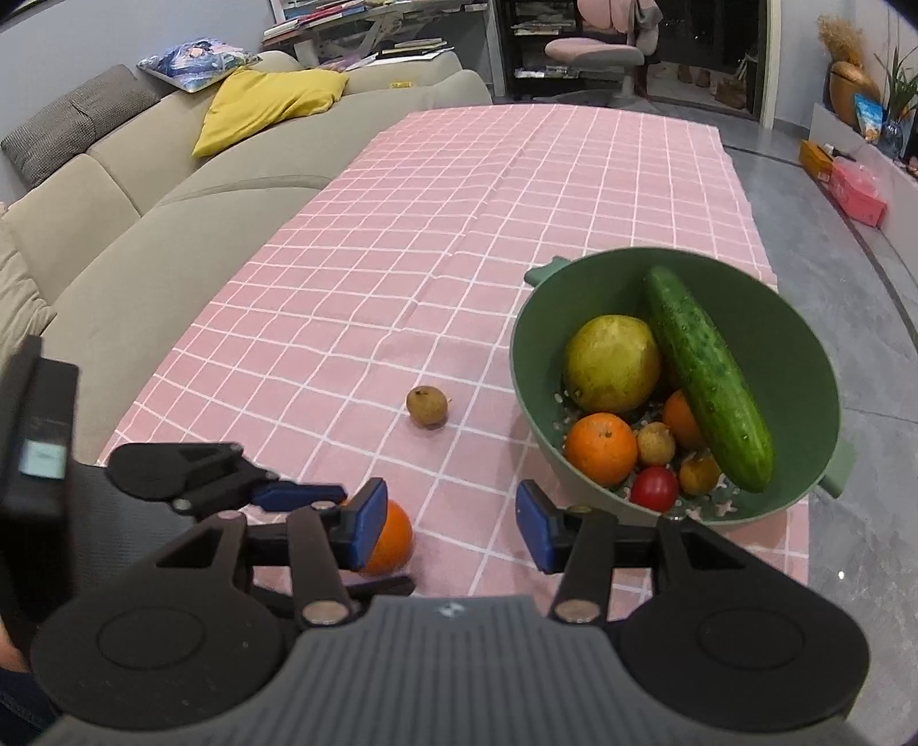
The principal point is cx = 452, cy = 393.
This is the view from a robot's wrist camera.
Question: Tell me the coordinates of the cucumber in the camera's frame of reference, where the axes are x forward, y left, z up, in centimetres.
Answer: (18.6, -14.2, -1.8)

